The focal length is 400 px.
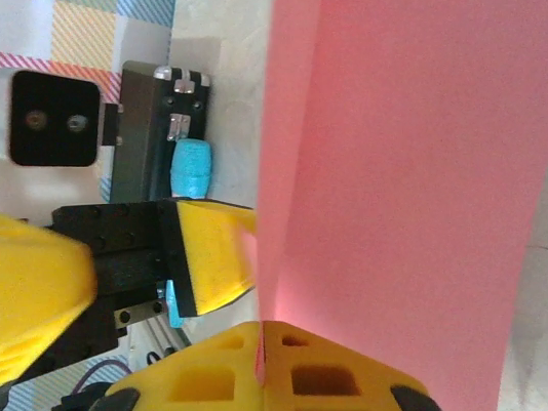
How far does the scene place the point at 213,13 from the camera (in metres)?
0.47

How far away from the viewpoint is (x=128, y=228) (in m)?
0.20

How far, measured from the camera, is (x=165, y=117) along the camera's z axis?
1.442ft

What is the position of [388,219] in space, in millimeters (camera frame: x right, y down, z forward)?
(62, 8, 222)

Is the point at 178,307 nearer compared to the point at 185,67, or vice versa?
the point at 178,307

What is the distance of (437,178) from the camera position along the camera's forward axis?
0.672 feet

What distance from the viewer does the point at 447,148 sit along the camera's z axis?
0.661 feet

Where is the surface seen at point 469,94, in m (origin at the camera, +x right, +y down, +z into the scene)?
(0.093, -0.053, 0.193)

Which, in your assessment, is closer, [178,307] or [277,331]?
[277,331]

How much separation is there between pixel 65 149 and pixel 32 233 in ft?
0.28

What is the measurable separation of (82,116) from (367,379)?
17.4cm

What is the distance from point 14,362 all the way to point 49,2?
61.3 cm

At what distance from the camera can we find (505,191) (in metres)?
0.19

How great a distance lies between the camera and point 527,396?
180mm

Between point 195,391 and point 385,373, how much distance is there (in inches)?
1.31

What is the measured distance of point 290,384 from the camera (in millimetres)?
66

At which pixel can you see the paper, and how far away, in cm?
[415, 170], 21.2 cm

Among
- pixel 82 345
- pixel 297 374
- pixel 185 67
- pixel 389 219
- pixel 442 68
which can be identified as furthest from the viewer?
pixel 185 67
